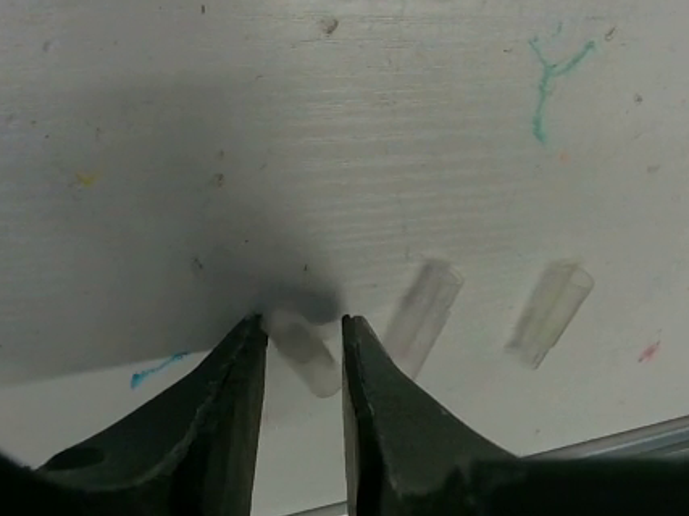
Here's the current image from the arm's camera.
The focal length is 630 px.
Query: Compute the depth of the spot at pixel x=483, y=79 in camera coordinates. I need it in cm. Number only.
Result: 13
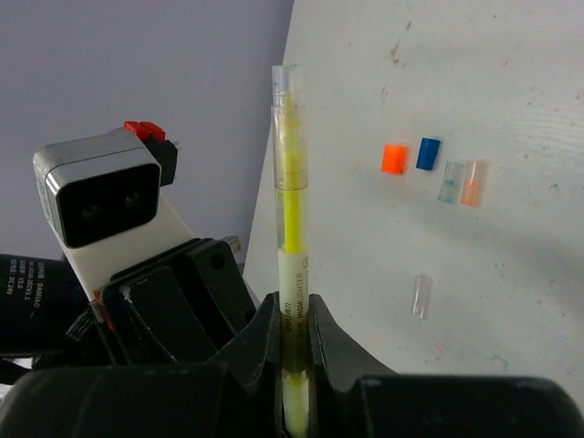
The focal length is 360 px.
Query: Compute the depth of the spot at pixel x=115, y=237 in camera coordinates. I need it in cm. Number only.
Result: 17
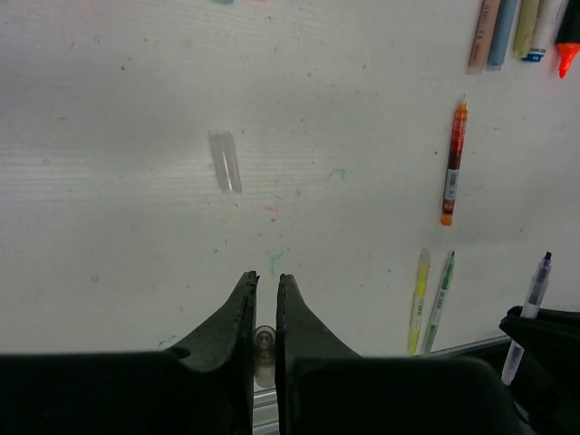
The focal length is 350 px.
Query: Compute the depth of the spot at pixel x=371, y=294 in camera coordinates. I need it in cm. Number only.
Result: 36
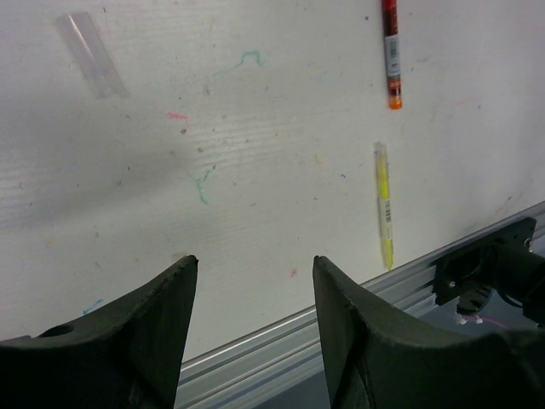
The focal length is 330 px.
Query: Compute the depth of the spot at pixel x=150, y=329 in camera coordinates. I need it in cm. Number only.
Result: 9
